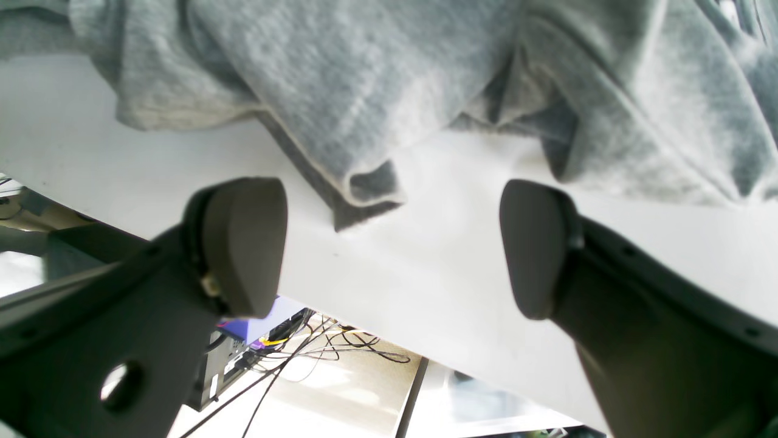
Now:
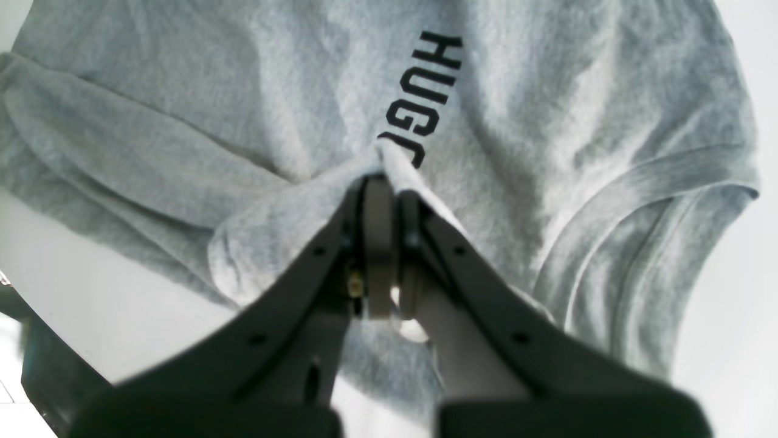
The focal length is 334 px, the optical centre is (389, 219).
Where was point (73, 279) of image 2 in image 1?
[6, 107]
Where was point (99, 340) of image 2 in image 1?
[55, 167]
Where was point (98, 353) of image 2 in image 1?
[60, 182]
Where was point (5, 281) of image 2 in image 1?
out of view
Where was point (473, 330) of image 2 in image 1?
on the gripper
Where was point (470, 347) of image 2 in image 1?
on the gripper
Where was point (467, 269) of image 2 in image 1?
on the gripper
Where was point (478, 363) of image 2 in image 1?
on the gripper
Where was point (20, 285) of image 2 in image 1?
out of view
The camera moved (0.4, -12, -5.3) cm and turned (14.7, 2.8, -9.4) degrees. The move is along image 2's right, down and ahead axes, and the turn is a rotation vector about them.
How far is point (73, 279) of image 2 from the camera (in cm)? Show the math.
Same point in image 1: (6, 107)
Lens distortion: too large to triangulate
Depth by eye: about 29.7 cm
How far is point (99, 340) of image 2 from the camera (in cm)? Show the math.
Same point in image 1: (55, 167)
Lens distortion: small
With the camera's turn undone = (55, 167) rotated by (-14.7, -2.8, 9.4) degrees = (37, 196)
Disparity in y = 196 - 340 = -144 px
Pixels from centre = 196 - 219 = -23 px
Depth = (focal length * move down - pixels from centre * move ahead) / disparity = (334 * (-12) - (-23) * (-5.3)) / (-144) = (-4008 - 121.9) / (-144) = -4129.9 / (-144) = 28.7 cm
